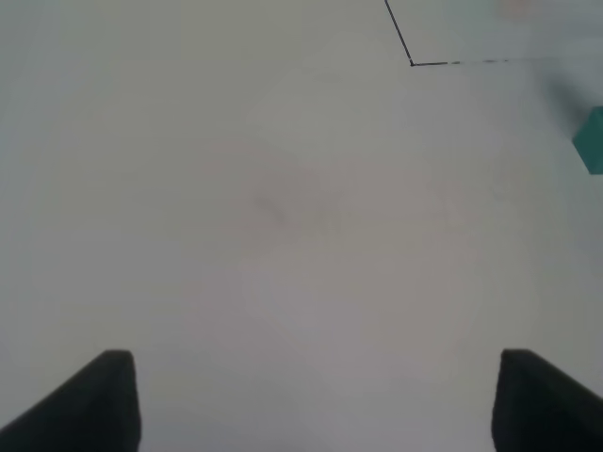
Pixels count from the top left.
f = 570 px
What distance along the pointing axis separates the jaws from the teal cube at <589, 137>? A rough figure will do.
14 in.

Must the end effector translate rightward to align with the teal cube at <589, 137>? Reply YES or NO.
YES.

